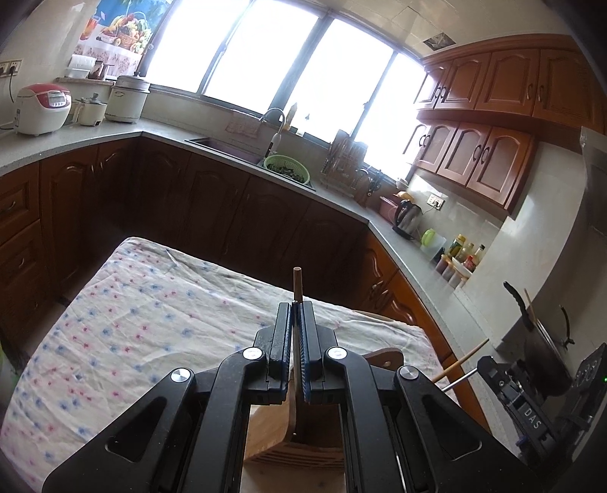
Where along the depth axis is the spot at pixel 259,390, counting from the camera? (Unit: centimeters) about 6.5cm
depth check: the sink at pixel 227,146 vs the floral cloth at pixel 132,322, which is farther the sink
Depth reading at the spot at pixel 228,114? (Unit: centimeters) about 149.4cm
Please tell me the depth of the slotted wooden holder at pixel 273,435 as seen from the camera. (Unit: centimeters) about 14.0cm
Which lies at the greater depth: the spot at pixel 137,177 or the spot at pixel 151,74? the spot at pixel 151,74
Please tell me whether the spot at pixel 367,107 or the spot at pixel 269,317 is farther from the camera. the spot at pixel 367,107
